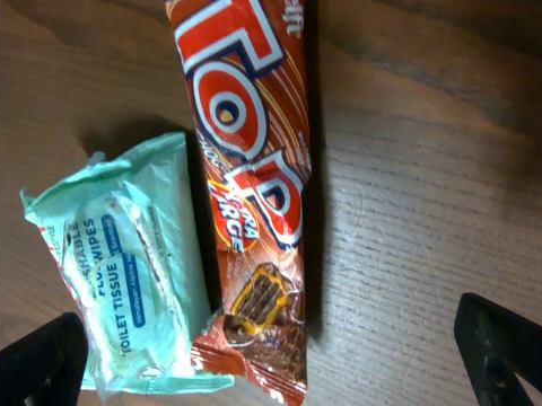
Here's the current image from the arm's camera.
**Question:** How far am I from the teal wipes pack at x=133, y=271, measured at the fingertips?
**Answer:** 7.4 centimeters

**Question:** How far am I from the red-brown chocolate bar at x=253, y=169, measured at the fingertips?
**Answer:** 5.3 centimeters

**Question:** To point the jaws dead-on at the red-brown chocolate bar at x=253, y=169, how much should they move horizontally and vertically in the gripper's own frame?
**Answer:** left by 0.2 centimeters, up by 3.0 centimeters

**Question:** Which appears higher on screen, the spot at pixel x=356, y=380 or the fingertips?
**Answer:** the fingertips

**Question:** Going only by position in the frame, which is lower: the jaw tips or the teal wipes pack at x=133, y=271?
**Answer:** the jaw tips

